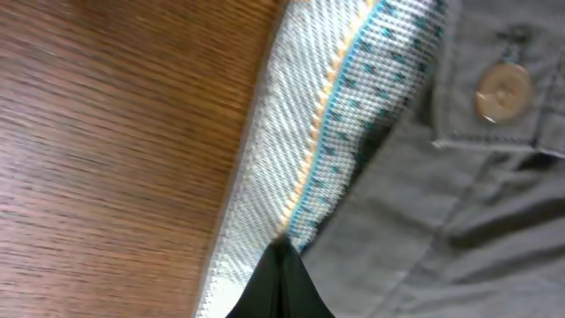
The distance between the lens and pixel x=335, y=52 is 8 cm.
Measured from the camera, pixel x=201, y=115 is 8 cm away.
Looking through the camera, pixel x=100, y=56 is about 7 cm away.
